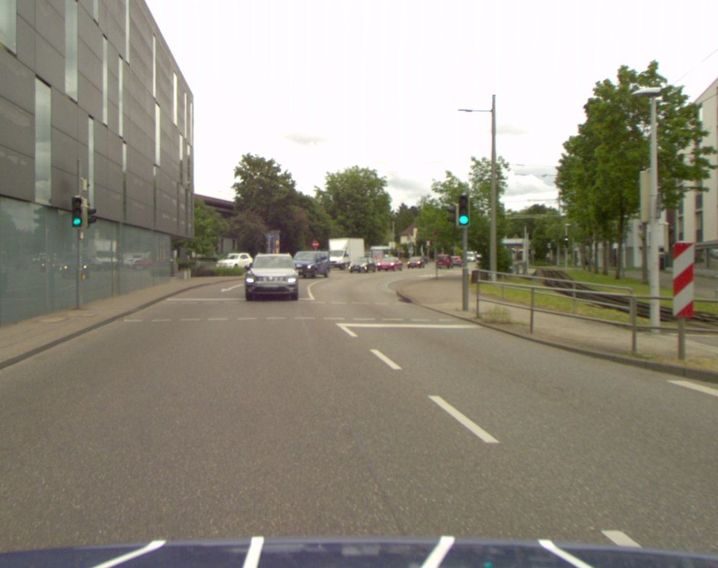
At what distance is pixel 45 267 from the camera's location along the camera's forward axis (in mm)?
13425

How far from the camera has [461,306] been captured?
649 inches

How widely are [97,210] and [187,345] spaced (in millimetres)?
9555

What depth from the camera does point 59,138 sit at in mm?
13996

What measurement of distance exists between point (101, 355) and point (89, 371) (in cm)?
133

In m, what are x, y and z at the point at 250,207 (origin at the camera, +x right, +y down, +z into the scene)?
(-12.85, -8.53, 61.35)

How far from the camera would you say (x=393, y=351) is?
904 cm

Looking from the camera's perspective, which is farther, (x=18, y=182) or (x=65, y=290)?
(x=65, y=290)

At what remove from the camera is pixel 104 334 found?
451 inches

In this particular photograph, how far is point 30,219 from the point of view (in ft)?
40.7

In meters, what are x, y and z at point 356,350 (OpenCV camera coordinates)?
(-0.17, 1.01, 8.90)

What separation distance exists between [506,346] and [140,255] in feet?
59.9

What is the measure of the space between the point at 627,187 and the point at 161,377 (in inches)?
1318

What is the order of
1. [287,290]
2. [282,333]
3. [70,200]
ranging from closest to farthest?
[282,333]
[70,200]
[287,290]

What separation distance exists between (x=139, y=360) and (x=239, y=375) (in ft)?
6.70

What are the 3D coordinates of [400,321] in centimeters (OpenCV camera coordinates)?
(72, 81, 1274)

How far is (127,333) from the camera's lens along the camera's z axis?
11.8m

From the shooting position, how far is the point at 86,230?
14970mm

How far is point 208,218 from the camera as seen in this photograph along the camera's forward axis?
164ft

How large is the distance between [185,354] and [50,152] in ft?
26.4

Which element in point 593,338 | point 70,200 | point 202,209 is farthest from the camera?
point 202,209

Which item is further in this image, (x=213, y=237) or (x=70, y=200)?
(x=213, y=237)

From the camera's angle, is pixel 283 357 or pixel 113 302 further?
pixel 113 302
